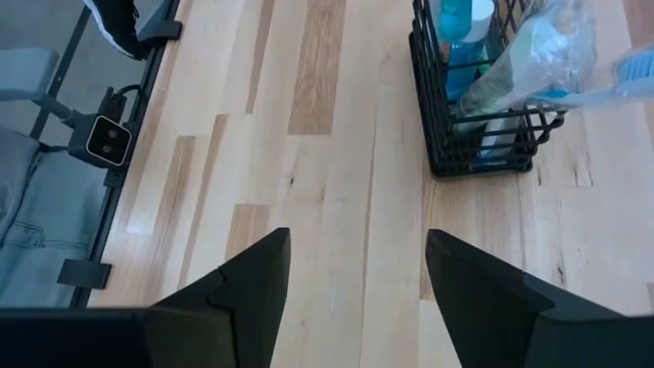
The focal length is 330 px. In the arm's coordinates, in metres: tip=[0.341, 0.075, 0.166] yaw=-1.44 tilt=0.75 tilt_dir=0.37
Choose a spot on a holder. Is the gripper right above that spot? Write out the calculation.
Holder: at (453, 148)
Spot straight below the gripper: (387, 284)
Error right in the image ≈ 0.056 m
Error up in the image ≈ 0.090 m
Image right, in the arm's axes = (cos(yaw), sin(yaw)) = (cos(-1.44), sin(-1.44)) = (0.130, -0.991)
Image up, in the arm's axes = (-sin(yaw), cos(yaw)) = (0.991, 0.130)
Move = error right × image right + error up × image up = 0.056 × (0.130, -0.991) + 0.090 × (0.991, 0.130) = (0.096, -0.044) m
Goal = tip + move = (0.341, 0.075) + (0.096, -0.044) = (0.437, 0.031) m
Length of the move = √(0.096² + (-0.044)²) = 0.106 m
Lined up (within 0.02 m)? 0.106 ≥ 0.02, so no
